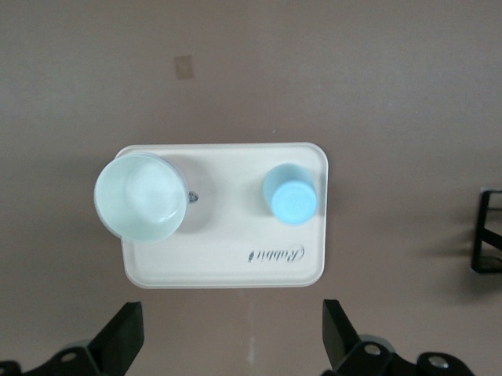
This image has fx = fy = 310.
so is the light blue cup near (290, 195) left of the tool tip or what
Nope
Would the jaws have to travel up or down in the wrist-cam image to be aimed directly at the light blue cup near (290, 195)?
Up
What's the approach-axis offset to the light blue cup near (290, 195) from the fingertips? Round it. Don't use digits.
Twenty centimetres
